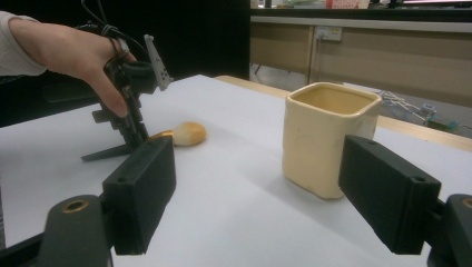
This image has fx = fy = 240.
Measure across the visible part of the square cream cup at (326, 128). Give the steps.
True span ≈ 13.2 cm
Opposite edges: (312, 192), (337, 85)
Span in the image = √((337 − 312)² + (192 − 85)²) = 110 px
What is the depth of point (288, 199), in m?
0.282
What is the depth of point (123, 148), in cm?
37.9
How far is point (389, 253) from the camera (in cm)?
21.8
